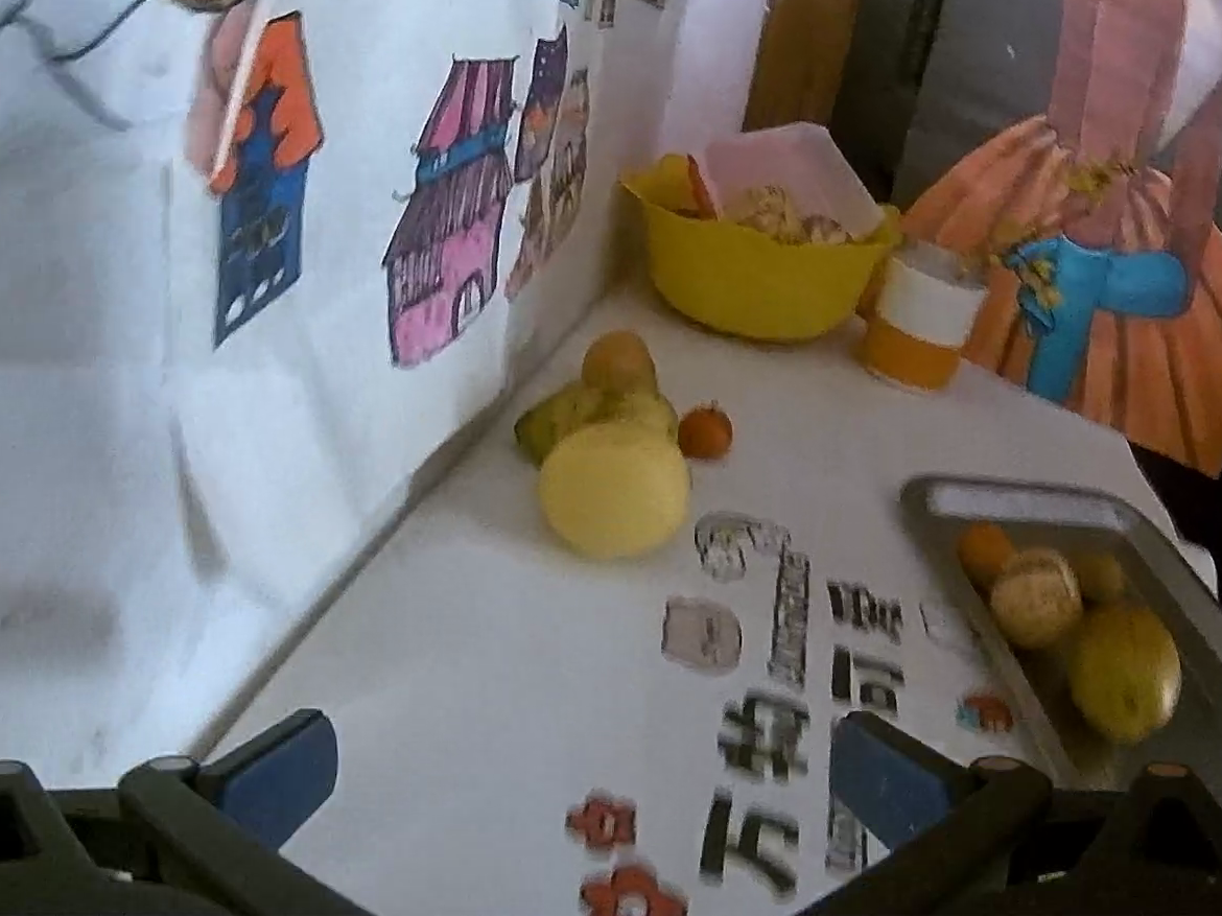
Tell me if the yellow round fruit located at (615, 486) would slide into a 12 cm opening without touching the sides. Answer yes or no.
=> Yes
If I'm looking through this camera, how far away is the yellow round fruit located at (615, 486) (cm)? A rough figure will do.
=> 30 cm
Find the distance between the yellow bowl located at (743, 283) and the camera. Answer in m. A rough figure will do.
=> 0.50 m
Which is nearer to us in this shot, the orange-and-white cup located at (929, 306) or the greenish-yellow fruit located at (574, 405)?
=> The greenish-yellow fruit
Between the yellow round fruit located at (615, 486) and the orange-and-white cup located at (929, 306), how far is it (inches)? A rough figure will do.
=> 14 in
